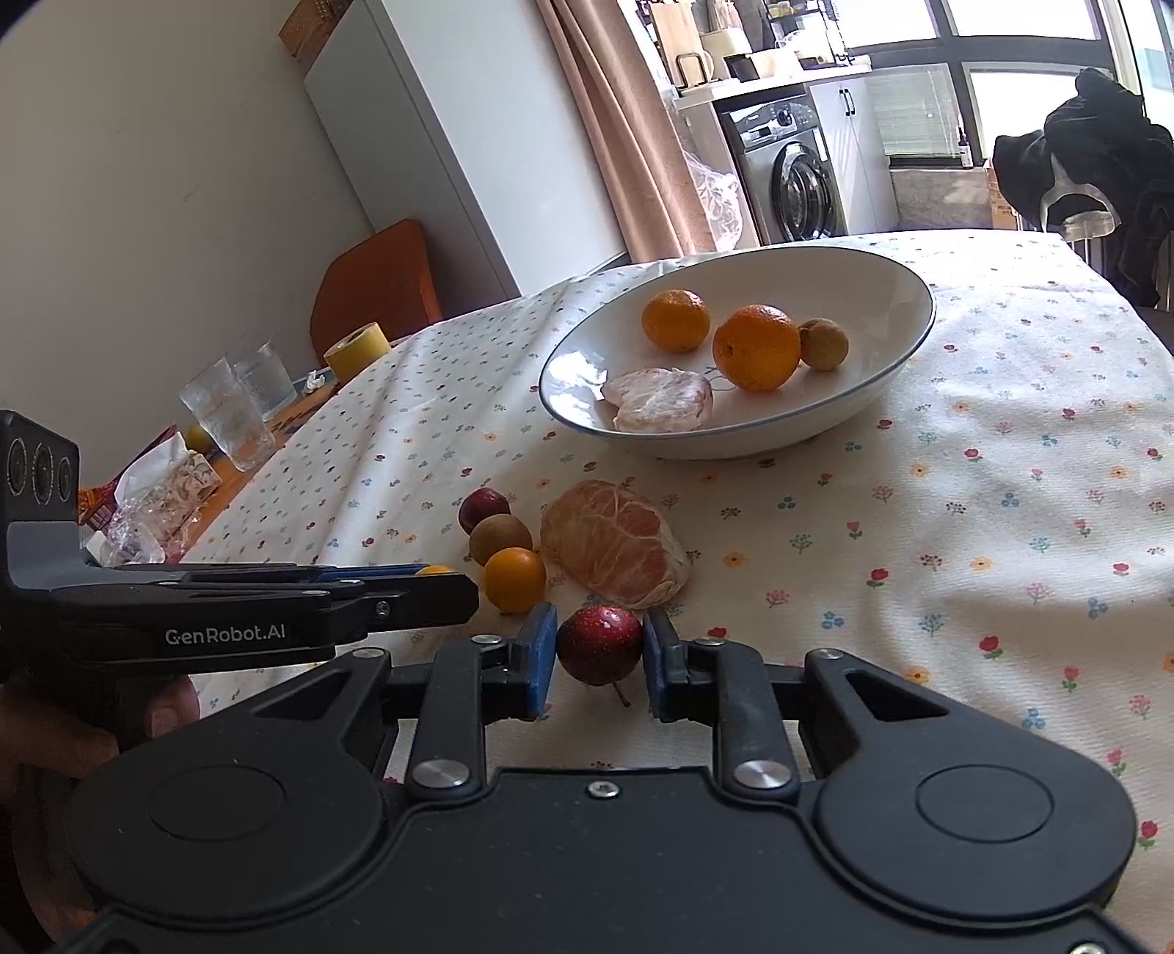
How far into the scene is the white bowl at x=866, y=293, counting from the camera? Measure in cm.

26.4 cm.

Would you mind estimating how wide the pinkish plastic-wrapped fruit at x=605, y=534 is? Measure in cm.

4.0 cm.

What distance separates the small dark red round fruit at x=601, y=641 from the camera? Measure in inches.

4.8 in.

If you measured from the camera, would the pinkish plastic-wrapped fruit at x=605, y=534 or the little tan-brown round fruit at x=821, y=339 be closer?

The pinkish plastic-wrapped fruit.

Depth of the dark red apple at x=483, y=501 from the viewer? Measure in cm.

25.0 cm.

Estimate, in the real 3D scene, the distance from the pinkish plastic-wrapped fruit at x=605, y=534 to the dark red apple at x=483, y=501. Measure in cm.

7.4 cm.

